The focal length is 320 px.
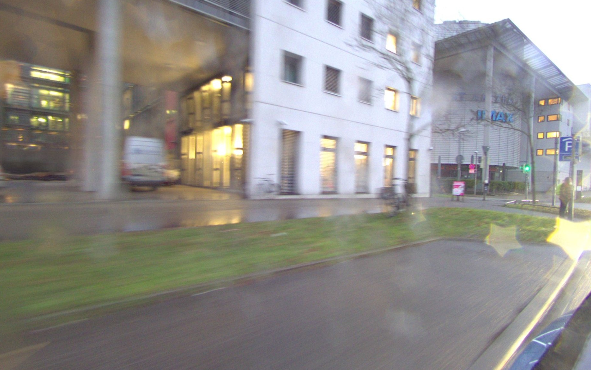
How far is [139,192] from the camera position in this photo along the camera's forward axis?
14.5 meters

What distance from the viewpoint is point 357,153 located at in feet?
60.1

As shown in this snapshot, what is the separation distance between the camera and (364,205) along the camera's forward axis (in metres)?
13.3

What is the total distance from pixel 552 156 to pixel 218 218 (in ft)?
226

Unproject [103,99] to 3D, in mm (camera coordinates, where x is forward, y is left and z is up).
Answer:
(10686, 6539, 2813)

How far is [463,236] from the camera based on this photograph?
8189 mm

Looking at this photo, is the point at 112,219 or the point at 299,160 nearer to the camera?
the point at 112,219

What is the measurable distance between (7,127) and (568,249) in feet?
152

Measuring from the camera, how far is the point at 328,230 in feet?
23.5

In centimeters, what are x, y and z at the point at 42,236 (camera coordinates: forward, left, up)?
(504, 407, -80)

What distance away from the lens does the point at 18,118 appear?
34161mm

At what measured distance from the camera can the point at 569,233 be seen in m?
8.74

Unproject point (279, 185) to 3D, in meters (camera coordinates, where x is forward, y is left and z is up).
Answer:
(15.39, 0.76, -0.01)

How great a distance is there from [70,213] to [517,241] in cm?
1068

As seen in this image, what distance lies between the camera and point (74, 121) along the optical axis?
19.6 metres

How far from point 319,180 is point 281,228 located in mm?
9405

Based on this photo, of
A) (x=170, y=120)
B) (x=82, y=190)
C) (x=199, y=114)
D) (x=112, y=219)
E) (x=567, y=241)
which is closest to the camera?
(x=112, y=219)

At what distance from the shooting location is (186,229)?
616cm

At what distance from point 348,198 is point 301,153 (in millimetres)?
3440

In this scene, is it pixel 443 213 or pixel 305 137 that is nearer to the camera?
pixel 443 213

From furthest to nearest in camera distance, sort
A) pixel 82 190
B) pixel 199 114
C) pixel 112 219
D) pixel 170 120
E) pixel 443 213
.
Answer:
pixel 170 120
pixel 199 114
pixel 82 190
pixel 443 213
pixel 112 219

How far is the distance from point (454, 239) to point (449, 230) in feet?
2.35

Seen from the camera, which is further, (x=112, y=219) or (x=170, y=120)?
(x=170, y=120)
